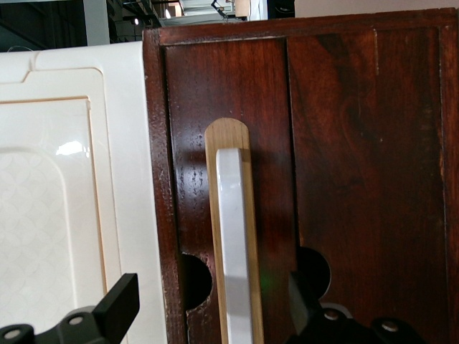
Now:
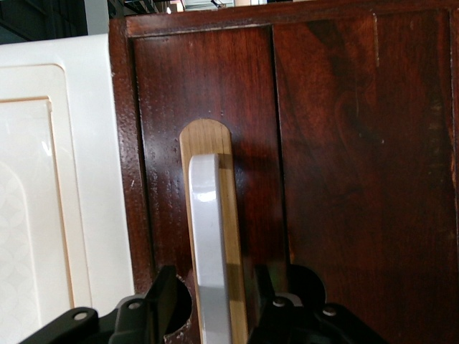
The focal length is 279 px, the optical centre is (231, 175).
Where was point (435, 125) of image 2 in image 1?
[426, 126]
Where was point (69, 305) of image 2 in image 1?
[101, 284]
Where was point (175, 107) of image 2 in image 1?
[200, 107]
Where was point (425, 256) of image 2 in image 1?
[417, 240]
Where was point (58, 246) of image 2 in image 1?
[92, 230]
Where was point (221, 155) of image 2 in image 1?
[241, 150]
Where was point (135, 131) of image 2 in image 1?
[165, 128]
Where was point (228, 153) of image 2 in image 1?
[247, 148]
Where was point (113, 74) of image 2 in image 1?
[146, 77]
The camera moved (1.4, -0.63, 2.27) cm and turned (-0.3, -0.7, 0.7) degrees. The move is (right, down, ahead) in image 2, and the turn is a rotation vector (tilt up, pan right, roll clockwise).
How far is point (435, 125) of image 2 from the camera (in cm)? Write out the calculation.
In image 1: (426, 126)
Lens distortion: small
With the camera's turn undone = (426, 126) rotated by (0.3, 0.7, -0.7) degrees = (431, 122)
Parallax in x = 431 − 435 = -4 px, too small to triangulate
Depth by eye ≈ 15.6 cm
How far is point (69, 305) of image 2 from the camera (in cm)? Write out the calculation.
In image 1: (101, 284)
Lens distortion: small
With the camera's turn undone = (101, 284) rotated by (0.3, 0.7, -0.7) degrees = (107, 283)
Parallax in x = 107 − 69 = 38 px
Pixels from centre = 107 − 231 = -124 px
Depth = (focal length × move right − pixels from centre × move ahead) / parallax = (279 × 1.4 − (-124) × 2.27) / 38 = (390.6 − (-281.48)) / 38 = 672.08 / 38 = 17.7 cm
